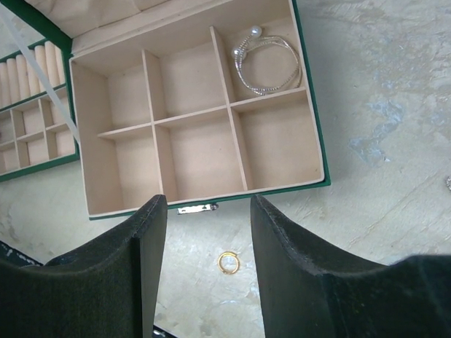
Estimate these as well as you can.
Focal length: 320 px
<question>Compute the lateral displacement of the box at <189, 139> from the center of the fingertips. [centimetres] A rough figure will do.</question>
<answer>2 centimetres left, more or less.</answer>
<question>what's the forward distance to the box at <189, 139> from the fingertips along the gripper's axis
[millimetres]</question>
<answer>That'd be 151 millimetres.</answer>
